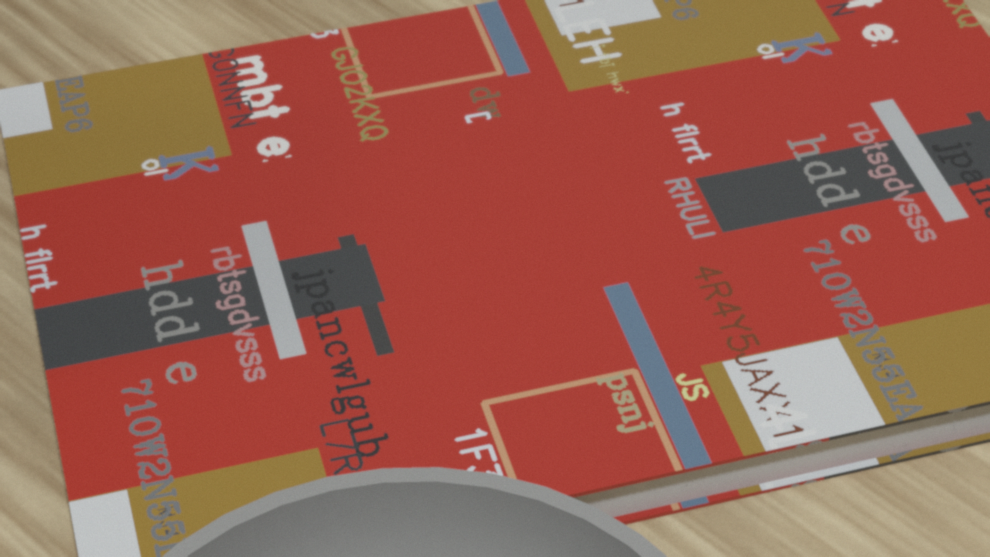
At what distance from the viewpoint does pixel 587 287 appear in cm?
41.6

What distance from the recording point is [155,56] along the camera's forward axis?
0.487 m

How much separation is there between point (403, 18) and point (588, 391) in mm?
116

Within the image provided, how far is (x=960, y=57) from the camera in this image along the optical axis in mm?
464

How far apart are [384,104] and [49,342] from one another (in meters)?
0.090

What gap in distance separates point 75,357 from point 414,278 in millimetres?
64

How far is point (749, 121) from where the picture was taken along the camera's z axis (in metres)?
0.450

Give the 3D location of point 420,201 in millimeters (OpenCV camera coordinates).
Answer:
(-15, -15, 434)

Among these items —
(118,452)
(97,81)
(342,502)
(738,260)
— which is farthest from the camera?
(97,81)

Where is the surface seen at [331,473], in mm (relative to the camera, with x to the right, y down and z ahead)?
(-28, 34, 384)

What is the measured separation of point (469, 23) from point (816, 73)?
75 millimetres

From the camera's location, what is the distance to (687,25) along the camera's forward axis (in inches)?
18.65

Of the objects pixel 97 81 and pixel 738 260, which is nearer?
pixel 738 260

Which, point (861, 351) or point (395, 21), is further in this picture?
point (395, 21)

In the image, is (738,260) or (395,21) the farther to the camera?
(395,21)

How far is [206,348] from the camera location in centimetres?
40.6

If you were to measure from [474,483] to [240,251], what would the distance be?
9.2cm

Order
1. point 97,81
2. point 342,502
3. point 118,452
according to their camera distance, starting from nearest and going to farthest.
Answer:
1. point 342,502
2. point 118,452
3. point 97,81

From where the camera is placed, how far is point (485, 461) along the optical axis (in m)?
0.385

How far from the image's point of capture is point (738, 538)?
386 millimetres

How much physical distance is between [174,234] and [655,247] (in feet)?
0.304

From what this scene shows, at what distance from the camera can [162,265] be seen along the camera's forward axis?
42.2 centimetres

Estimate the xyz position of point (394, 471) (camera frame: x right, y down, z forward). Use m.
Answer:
(-0.016, 0.031, 0.356)
